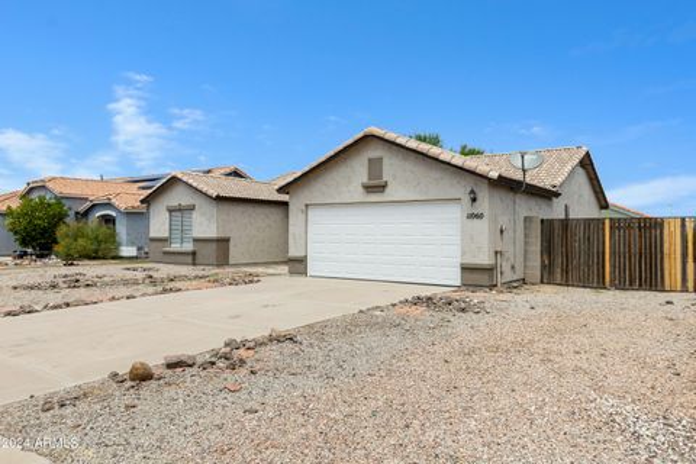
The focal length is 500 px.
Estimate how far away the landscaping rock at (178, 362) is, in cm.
569.9
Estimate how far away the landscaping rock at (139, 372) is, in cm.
519.1
